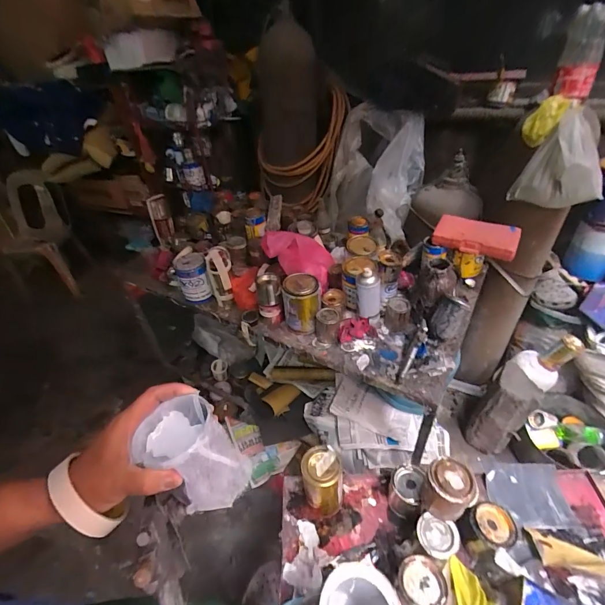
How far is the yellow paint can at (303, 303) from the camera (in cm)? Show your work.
Opposite edges: (301, 273), (301, 333)
Real size: about 17.3 cm
Size in pixels = 333 - 273 = 60 px
Focal length: about 350 px
Distance = focal length * real size / size in pixels = 350 * 17.3 / 60 = 100.9 cm
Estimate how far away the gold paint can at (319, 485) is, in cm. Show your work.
Opposite edges: (323, 446), (323, 516)
Real size: about 13.1 cm
Size in pixels = 516 - 446 = 70 px
Distance = focal length * real size / size in pixels = 350 * 13.1 / 70 = 65.5 cm
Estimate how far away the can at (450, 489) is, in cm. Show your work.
Opposite edges: (450, 457), (450, 520)
Real size: about 10.8 cm
Size in pixels = 520 - 457 = 63 px
Distance = focal length * real size / size in pixels = 350 * 10.8 / 63 = 60.0 cm
